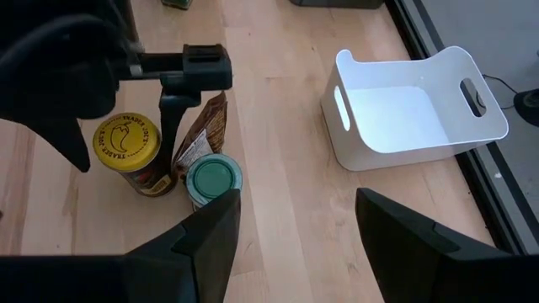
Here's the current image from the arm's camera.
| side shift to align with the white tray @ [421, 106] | 21.5 cm to the right |
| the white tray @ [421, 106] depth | 40.9 cm |
